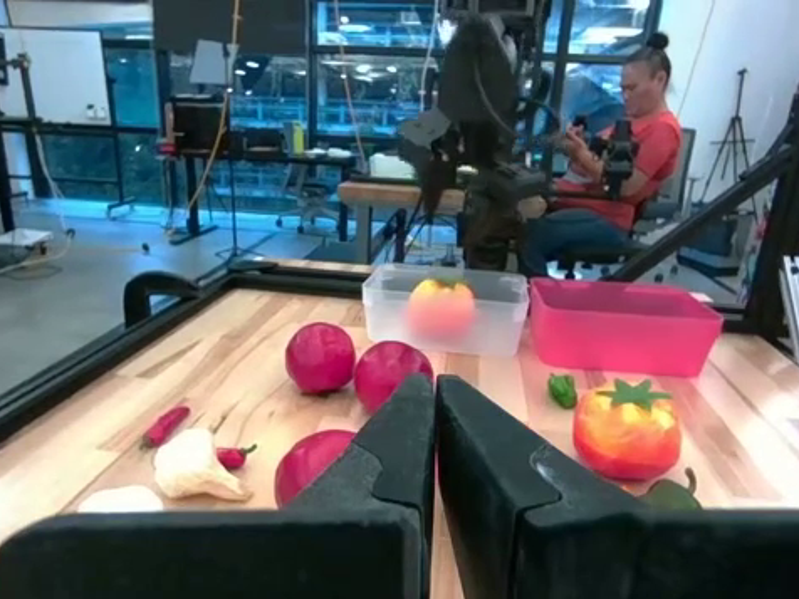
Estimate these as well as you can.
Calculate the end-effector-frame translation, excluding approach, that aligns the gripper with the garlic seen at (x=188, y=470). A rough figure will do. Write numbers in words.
Fourteen centimetres to the left; sixteen centimetres down.
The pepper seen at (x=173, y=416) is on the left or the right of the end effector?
Left.
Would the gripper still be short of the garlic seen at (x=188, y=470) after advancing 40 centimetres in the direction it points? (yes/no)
No.
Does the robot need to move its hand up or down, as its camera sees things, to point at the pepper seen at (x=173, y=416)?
Down.
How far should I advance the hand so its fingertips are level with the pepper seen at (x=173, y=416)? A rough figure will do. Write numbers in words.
Twenty-nine centimetres.
